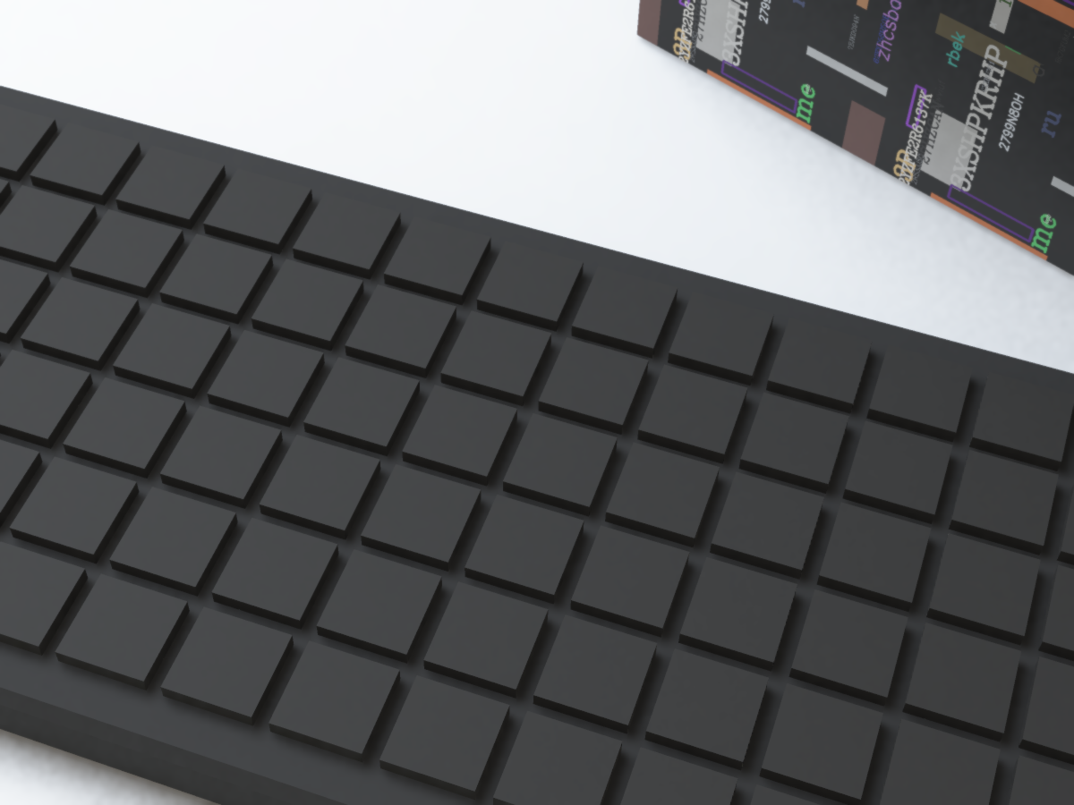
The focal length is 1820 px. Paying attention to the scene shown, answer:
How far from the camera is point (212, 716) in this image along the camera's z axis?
0.293 meters

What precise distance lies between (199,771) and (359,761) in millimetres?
26

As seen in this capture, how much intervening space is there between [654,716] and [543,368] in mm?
76

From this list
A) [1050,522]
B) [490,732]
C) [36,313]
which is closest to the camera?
[490,732]

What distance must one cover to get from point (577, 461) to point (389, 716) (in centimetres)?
5.8

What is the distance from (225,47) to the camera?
0.412 metres

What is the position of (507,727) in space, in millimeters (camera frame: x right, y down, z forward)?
(-5, 52, 293)

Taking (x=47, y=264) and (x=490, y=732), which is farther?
(x=47, y=264)

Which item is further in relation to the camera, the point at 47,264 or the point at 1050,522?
the point at 47,264

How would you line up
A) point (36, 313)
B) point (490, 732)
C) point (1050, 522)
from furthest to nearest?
1. point (36, 313)
2. point (1050, 522)
3. point (490, 732)

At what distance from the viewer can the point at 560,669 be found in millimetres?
296

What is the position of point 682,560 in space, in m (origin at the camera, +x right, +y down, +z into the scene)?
(0.025, 0.027, 0.310)

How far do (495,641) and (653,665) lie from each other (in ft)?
0.087

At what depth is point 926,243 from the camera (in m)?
0.379

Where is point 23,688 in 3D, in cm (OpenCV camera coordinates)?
(-8.3, 4.6, 29.6)

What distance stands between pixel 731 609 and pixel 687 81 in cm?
14.9

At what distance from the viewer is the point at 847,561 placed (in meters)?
0.310

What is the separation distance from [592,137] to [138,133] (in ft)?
0.317

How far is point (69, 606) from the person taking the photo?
1.000 feet

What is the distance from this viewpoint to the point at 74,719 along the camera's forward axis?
0.963 ft

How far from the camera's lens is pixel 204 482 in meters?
0.318

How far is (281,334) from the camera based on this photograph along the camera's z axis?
1.120 feet
